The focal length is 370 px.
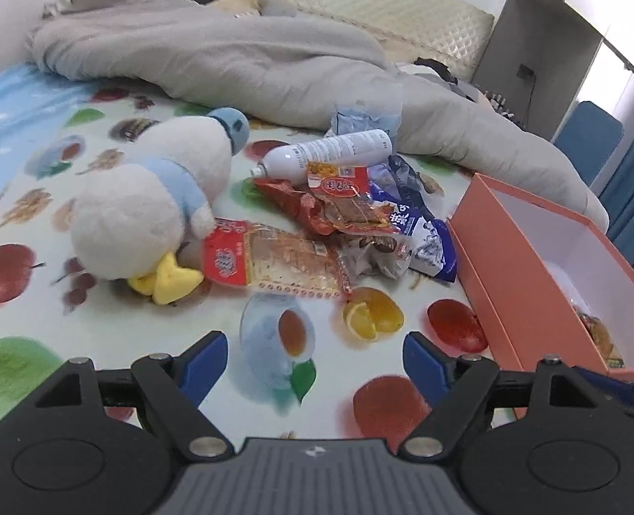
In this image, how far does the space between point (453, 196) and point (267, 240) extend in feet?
1.449

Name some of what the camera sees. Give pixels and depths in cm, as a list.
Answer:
- blue chair (587, 136): 144.3 cm
- plush duck (150, 204): 26.3 cm
- long red packet (273, 264): 38.0 cm
- orange box (503, 288): 39.0 cm
- grey duvet (229, 57): 58.7 cm
- white bottle (327, 154): 50.7 cm

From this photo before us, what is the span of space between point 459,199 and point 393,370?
46.4 centimetres

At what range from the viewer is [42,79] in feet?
1.900

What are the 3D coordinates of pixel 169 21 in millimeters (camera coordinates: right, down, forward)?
(-363, -578, 711)

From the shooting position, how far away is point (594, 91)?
1.440 meters

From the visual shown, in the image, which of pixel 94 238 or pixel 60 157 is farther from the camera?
pixel 60 157

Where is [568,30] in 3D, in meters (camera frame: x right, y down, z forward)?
(1.458, -1.314, 1.431)

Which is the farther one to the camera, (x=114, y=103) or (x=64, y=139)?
(x=114, y=103)

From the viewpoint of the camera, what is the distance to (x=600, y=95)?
1.453 meters

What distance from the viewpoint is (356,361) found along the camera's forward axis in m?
0.328

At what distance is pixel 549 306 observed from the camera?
31.3cm

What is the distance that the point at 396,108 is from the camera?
2.081 feet

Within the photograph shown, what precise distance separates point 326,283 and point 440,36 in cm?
189.3

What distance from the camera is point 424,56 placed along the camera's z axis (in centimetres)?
171.1

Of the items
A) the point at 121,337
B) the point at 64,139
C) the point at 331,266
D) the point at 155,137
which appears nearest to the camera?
the point at 121,337

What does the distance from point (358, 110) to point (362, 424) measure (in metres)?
0.563

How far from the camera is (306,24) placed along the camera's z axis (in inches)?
27.83
